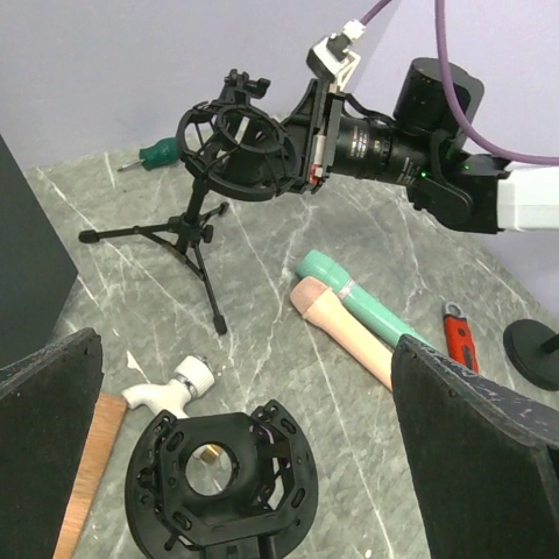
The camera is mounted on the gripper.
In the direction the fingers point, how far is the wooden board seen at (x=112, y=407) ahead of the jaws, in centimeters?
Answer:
roughly 12.2 centimeters
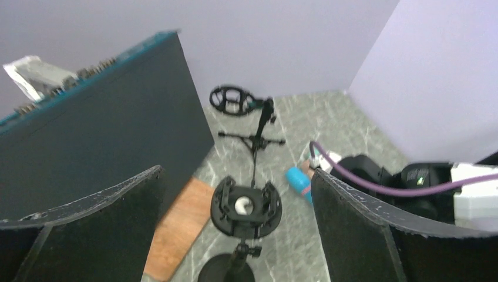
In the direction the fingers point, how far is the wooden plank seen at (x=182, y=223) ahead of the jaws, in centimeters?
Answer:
roughly 12.0 centimeters
